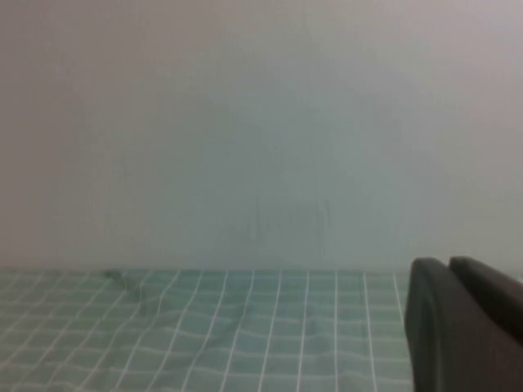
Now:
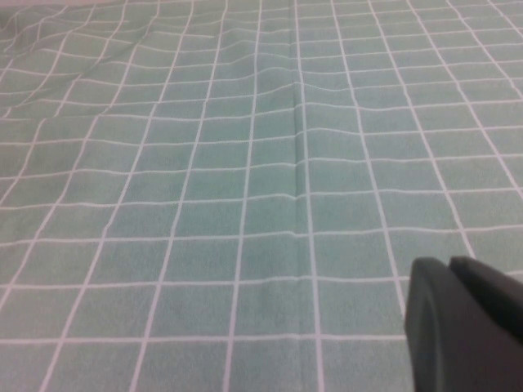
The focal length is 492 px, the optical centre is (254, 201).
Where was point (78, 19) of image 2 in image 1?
[188, 287]
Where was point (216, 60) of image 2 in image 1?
[302, 352]
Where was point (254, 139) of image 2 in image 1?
out of view
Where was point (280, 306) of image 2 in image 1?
out of view
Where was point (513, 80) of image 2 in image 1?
out of view
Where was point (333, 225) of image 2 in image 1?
out of view
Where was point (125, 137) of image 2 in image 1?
out of view
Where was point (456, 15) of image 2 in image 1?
hidden
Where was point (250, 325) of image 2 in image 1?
out of view
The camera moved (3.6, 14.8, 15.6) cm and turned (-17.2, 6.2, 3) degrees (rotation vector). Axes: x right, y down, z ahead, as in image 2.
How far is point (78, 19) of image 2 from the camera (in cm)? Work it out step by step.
Match in image 1: (188, 287)
Lens distortion: small
Corrected for the turn = (188, 287) rotated by (17.2, -6.2, -3) degrees = (134, 143)
Shift in y = 143 - 19 = 124 px
Pixels from centre = 143 - 201 = -58 px
Depth = (focal length * move down - pixels from centre * move ahead) / shift = (492 * 14.8 - (-58) * 15.6) / 124 = (7281.6 - (-904.8)) / 124 = 8186.4 / 124 = 66.0 cm
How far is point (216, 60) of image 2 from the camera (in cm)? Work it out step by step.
Match in image 1: (302, 352)
Lens distortion: small
Corrected for the turn = (302, 352) rotated by (17.2, -6.2, -3) degrees = (251, 198)
Shift in y = 198 - 60 = 138 px
Pixels from centre = 198 - 201 = -3 px
Depth = (focal length * move down - pixels from centre * move ahead) / shift = (492 * 14.8 - (-3) * 15.6) / 138 = (7281.6 - (-46.8)) / 138 = 7328.4 / 138 = 53.1 cm
